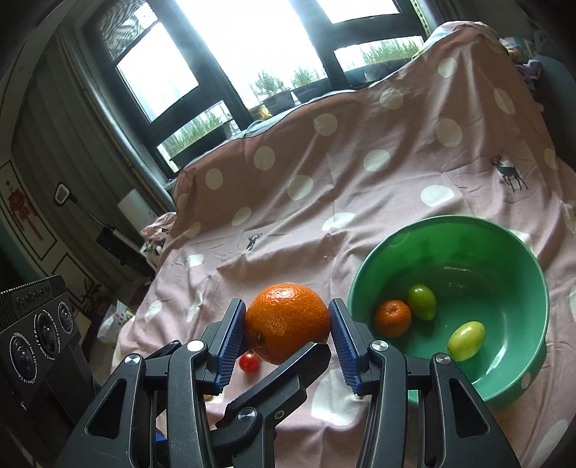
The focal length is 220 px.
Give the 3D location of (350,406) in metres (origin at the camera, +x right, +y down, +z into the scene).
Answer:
(0.059, 0.150, 0.163)

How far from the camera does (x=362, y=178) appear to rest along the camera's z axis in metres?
0.46

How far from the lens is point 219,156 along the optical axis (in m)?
0.65

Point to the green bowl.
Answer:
(533, 346)

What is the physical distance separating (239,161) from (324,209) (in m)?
0.33

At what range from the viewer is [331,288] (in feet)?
0.96

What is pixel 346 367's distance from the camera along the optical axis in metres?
0.08

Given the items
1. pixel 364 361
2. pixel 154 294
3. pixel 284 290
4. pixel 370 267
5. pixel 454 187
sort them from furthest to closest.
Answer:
1. pixel 154 294
2. pixel 454 187
3. pixel 370 267
4. pixel 284 290
5. pixel 364 361

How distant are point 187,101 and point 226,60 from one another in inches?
13.22

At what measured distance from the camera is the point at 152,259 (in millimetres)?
779

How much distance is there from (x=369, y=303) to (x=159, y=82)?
5.255 feet

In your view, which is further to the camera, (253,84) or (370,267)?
(253,84)

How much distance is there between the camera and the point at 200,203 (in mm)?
709

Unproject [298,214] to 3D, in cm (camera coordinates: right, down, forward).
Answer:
(2.3, -7.0, 47.0)

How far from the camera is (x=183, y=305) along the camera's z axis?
1.452ft

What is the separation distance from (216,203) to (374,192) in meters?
0.49

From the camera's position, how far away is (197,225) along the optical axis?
2.316ft

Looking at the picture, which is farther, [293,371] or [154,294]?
[154,294]
